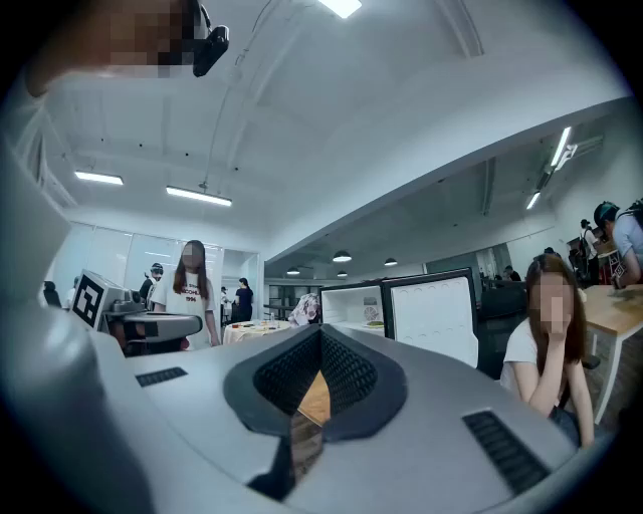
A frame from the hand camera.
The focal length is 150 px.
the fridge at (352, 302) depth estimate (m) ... 0.95
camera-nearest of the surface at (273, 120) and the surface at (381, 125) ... surface at (381, 125)
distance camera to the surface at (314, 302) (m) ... 1.74
